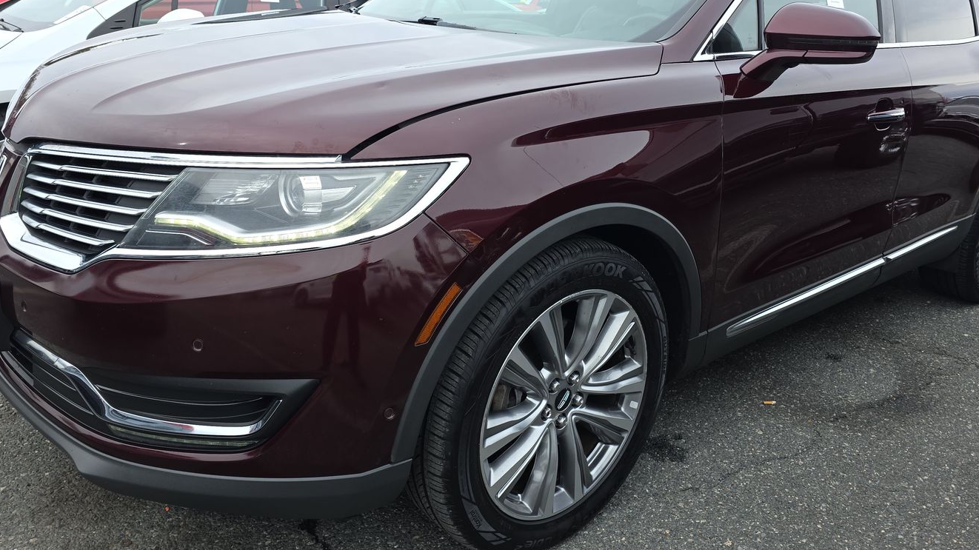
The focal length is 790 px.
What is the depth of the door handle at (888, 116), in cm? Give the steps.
Edge pixels: (867, 120), (906, 115)
Physical size ≈ 13.0 cm
Size in the image = √((906 − 867)² + (120 − 115)²) = 39 px
Distance = focal length × physical size ÷ size in the image = 790 × 13.0 ÷ 39 = 263.3 cm
